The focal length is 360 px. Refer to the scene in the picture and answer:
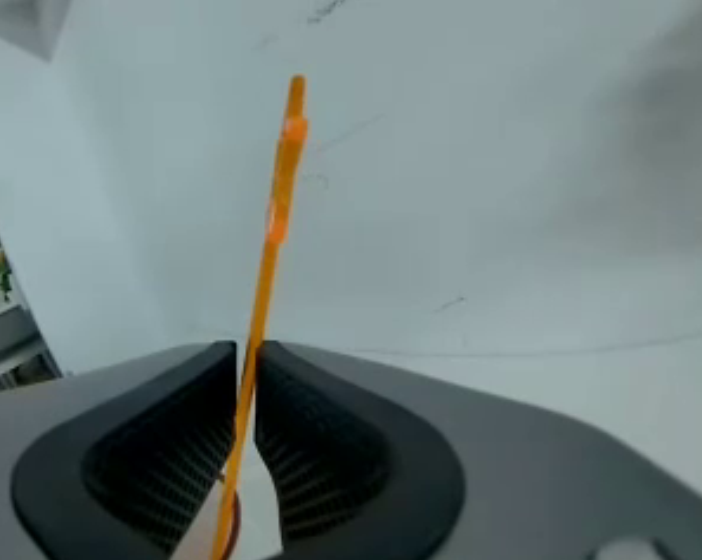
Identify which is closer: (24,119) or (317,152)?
(317,152)

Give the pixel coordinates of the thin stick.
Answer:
(280, 199)

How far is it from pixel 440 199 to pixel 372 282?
0.096 meters

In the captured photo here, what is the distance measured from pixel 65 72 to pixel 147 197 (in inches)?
12.47

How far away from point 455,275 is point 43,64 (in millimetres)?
764

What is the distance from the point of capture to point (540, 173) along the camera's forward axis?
20.3cm

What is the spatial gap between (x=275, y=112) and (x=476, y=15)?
6.63 inches

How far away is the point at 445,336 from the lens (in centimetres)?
29.7

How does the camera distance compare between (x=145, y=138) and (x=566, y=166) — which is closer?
(x=566, y=166)

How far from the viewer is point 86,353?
532mm

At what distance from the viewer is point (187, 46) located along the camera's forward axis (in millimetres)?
266

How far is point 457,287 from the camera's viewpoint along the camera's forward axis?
0.271m

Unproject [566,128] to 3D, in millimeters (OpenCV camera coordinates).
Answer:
(123, -74, 183)

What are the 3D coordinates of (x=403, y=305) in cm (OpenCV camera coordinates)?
(4.2, 2.1, 30.4)

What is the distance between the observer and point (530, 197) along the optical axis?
0.213 m

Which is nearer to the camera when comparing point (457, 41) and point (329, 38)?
point (457, 41)

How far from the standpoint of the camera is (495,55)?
176mm

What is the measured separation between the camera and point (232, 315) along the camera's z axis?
455 mm
